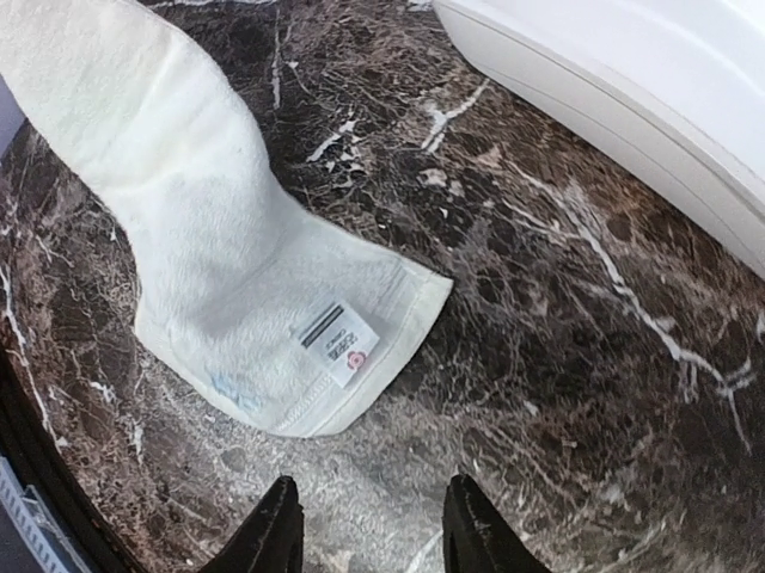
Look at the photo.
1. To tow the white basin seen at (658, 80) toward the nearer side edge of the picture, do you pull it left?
no
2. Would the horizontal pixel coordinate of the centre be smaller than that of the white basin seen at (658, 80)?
yes
